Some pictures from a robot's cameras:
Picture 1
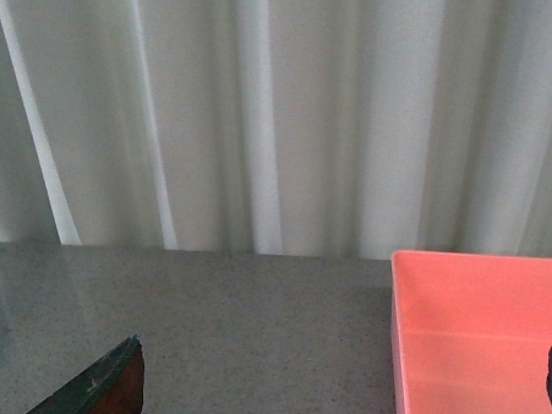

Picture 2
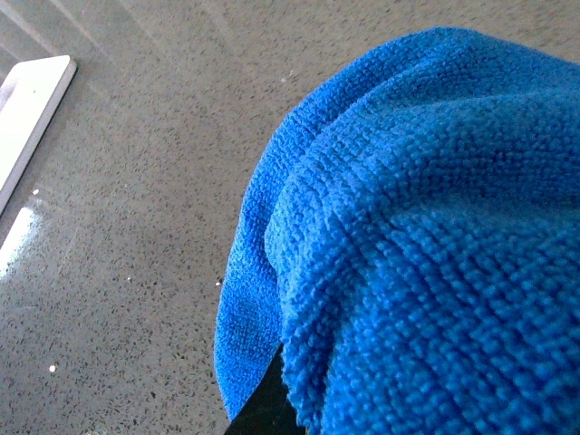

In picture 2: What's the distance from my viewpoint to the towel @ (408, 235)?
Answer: about 0.056 meters
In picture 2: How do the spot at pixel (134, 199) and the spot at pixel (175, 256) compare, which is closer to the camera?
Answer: the spot at pixel (175, 256)
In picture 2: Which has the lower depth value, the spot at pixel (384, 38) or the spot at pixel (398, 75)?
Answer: the spot at pixel (398, 75)
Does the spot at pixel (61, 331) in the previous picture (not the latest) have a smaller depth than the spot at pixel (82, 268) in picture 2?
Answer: no
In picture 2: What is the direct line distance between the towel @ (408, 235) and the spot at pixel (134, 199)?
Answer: about 0.262 meters
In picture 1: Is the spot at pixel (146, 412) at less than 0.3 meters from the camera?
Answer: no
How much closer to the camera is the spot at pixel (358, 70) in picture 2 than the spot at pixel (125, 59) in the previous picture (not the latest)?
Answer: 0.564 meters
